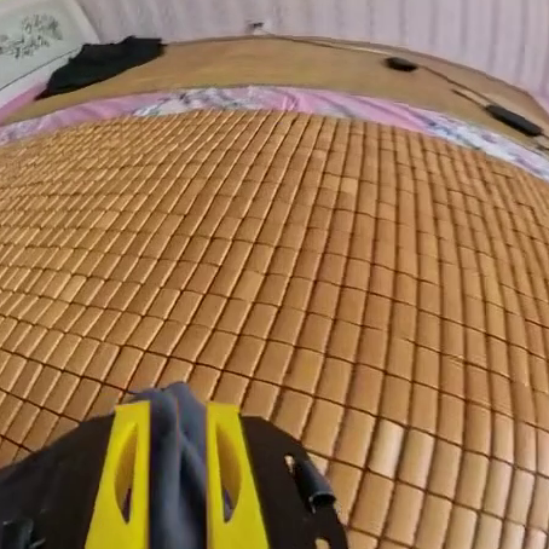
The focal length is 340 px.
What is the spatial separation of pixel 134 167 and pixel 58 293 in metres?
0.281

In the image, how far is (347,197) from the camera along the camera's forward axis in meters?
0.452

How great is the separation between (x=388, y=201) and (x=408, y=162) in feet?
0.451

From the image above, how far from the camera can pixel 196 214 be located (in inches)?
17.07

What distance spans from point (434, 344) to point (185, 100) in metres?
0.761

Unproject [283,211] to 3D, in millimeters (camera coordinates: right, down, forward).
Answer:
(13, -77, 431)

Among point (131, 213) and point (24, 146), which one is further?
point (24, 146)

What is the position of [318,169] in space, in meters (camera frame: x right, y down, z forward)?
(0.066, -0.149, 0.503)

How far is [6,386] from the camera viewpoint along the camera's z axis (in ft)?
0.827

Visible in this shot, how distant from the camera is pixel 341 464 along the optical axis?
0.709ft

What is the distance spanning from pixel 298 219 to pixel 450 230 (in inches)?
7.48

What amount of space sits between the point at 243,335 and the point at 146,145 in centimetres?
47.5

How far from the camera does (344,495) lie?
0.201 m

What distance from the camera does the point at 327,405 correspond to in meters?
0.248

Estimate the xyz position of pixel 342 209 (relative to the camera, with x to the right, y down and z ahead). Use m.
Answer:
(0.084, -0.081, 0.435)

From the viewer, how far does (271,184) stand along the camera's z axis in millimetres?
475

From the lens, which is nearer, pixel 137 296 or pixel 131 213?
pixel 137 296

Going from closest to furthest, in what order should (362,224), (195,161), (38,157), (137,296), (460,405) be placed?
(460,405), (137,296), (362,224), (195,161), (38,157)

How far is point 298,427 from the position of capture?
0.233 meters

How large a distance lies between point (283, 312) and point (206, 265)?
4.15 inches

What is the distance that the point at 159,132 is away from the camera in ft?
2.151

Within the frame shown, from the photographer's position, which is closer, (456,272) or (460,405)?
(460,405)

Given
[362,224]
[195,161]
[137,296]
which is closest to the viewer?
[137,296]
